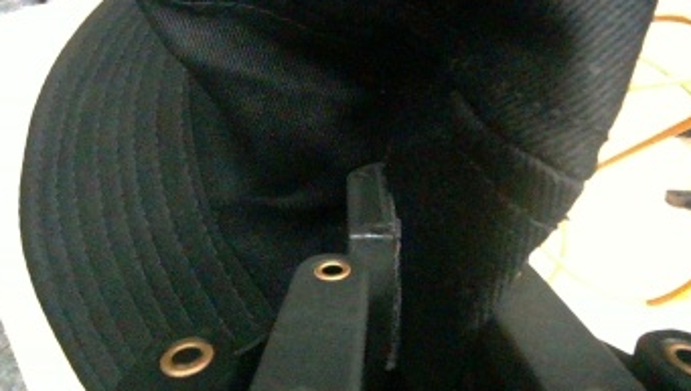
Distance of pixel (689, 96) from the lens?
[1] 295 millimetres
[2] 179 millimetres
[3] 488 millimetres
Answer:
[3]
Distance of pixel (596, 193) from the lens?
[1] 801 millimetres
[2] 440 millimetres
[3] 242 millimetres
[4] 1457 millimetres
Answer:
[2]
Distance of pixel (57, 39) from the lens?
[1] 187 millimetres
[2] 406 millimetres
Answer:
[2]
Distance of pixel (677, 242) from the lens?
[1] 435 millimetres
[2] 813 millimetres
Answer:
[1]
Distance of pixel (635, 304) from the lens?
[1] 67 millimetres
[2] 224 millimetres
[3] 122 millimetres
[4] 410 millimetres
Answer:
[4]
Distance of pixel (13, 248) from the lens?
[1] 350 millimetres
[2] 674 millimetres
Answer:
[1]
